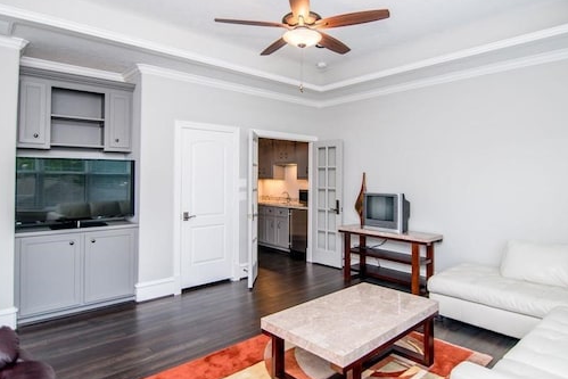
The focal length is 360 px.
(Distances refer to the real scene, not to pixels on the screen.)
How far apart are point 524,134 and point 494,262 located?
4.97 ft

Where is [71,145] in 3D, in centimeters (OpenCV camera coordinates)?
(-249, -52, 426)

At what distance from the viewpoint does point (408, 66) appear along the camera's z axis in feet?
14.4

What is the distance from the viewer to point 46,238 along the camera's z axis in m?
3.75

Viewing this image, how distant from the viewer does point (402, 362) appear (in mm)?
2823

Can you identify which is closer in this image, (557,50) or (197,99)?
(557,50)

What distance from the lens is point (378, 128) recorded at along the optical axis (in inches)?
216

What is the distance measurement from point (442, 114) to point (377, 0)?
6.63 feet

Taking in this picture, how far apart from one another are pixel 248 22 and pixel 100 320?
324 cm

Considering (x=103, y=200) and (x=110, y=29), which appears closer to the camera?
(x=110, y=29)

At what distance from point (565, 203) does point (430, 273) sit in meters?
1.65

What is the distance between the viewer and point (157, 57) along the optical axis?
407cm

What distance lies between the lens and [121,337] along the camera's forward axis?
3.34m

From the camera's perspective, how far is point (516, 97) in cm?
413

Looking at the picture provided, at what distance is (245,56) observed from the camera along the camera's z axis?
465 cm

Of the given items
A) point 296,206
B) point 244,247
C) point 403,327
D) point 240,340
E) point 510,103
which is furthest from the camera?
point 296,206

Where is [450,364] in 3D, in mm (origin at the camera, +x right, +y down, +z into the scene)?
(1291, 1360, 2788)

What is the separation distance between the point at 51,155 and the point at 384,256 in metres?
4.39

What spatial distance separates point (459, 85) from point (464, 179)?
3.92 feet

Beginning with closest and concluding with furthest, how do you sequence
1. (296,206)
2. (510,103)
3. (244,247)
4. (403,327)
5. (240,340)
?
(403,327) < (240,340) < (510,103) < (244,247) < (296,206)

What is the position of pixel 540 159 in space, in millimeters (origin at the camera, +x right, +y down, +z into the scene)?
(2831, -327, 3965)

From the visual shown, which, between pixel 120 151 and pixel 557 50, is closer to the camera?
pixel 557 50

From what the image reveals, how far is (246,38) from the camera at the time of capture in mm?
4273
